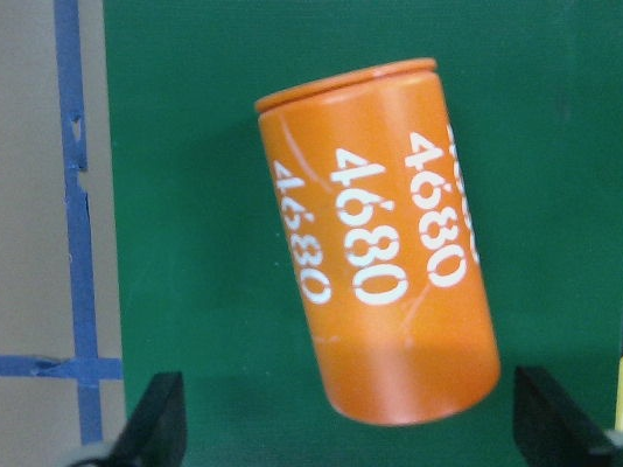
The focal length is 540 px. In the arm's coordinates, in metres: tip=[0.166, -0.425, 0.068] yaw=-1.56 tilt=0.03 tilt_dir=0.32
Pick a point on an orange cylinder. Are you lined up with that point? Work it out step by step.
Orange cylinder: pixel (362, 151)
Going straight down, the gripper lands at: (344, 376)
Gap right in the image ≈ 0.003 m
Gap up in the image ≈ 0.069 m
Image right, in the arm's axes = (cos(yaw), sin(yaw)) = (cos(-1.56), sin(-1.56)) = (0.011, -1.000)
Image up, in the arm's axes = (-sin(yaw), cos(yaw)) = (1.000, 0.011)
Move = gap right × image right + gap up × image up = 0.003 × (0.011, -1.000) + 0.069 × (1.000, 0.011) = (0.069, -0.002) m
New position = tip + move = (0.166, -0.425) + (0.069, -0.002) = (0.235, -0.427) m
Distance to move = √(0.069² + (-0.002)²) = 0.069 m
Lined up (within 0.02 m)? 0.069 ≥ 0.02, so no
